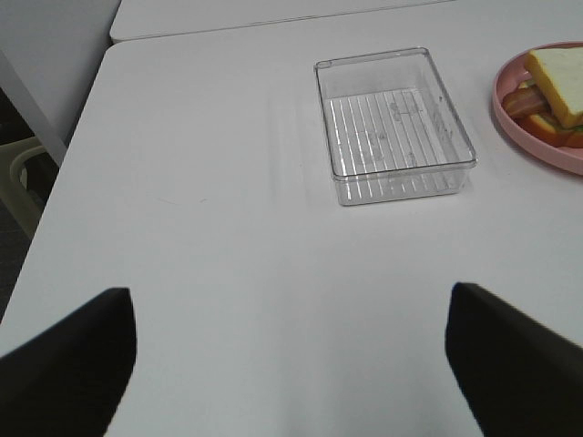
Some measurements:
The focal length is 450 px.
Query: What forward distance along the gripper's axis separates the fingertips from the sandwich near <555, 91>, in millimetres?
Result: ~358 mm.
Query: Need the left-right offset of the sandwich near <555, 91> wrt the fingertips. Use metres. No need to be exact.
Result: Right: 0.27 m.
